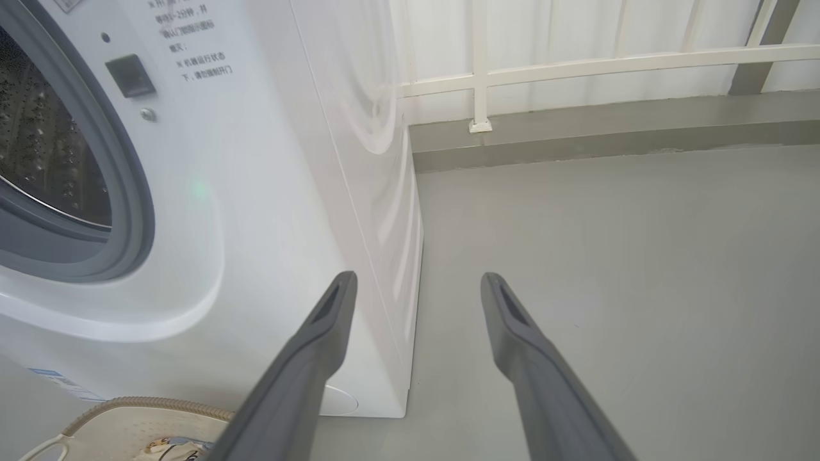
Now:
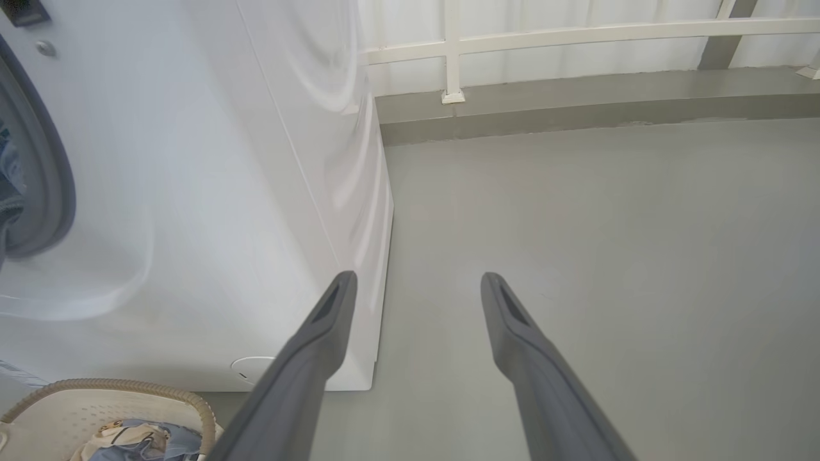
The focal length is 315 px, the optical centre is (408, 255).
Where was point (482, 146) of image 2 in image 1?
[510, 174]
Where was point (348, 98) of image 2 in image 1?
[389, 141]
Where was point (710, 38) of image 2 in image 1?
[740, 65]
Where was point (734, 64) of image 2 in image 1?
[767, 88]
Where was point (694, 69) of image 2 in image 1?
[725, 94]
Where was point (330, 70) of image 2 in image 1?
[377, 116]
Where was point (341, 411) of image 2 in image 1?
[375, 438]
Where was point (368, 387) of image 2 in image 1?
[401, 414]
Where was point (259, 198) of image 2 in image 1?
[323, 239]
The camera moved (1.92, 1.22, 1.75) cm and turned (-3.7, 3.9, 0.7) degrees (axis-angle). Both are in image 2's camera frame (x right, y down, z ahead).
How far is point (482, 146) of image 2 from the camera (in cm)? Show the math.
Match in image 1: (510, 174)
Lens distortion: small
Without the rotation = (510, 174) rotated by (3.7, -3.9, -0.7) degrees = (487, 153)
Parallax in y = 153 − 146 = 7 px, too small to triangulate
Estimated depth ≈ 94.2 cm
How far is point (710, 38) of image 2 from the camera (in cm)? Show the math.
Match in image 1: (740, 65)
Lens distortion: too large to triangulate
Estimated depth ≈ 94.1 cm
